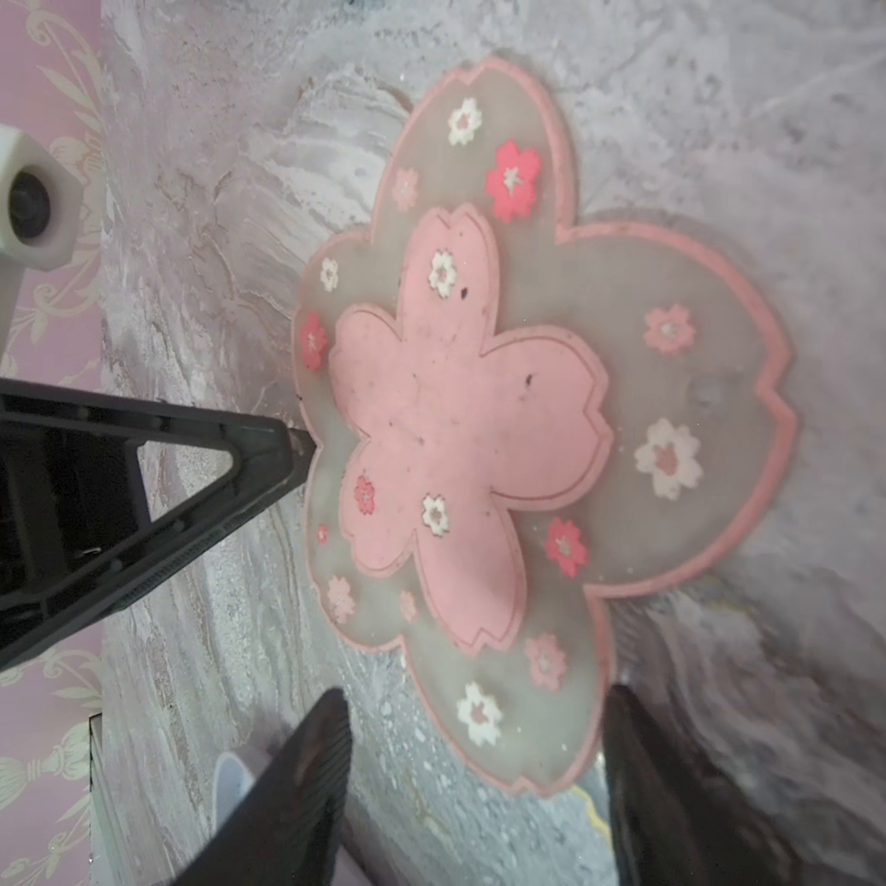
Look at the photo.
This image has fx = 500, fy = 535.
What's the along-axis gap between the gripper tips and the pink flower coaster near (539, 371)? 3.9 cm
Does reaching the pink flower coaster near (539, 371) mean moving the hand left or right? right
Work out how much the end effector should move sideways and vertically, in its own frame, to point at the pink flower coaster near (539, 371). right: 1.6 cm, up: 5.0 cm
